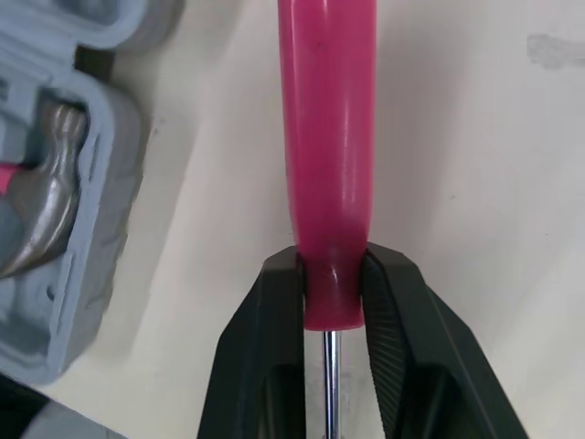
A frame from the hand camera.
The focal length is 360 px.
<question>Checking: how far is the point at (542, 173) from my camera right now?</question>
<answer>The point at (542, 173) sits about 10.6cm away.</answer>
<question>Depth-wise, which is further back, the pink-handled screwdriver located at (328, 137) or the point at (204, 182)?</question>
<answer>The point at (204, 182), it's more distant.</answer>
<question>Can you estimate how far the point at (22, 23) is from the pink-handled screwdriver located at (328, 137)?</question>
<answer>Looks like 10.3cm.</answer>
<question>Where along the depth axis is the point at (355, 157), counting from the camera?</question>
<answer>Looks like 8.3cm.</answer>
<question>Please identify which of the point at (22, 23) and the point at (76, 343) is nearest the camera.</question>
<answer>Closer: the point at (22, 23)</answer>
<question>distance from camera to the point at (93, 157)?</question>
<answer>Approximately 11.2cm.</answer>
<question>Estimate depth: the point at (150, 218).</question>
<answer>Its depth is about 13.4cm.</answer>
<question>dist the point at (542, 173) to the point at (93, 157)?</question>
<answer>About 13.7cm, straight-line.</answer>
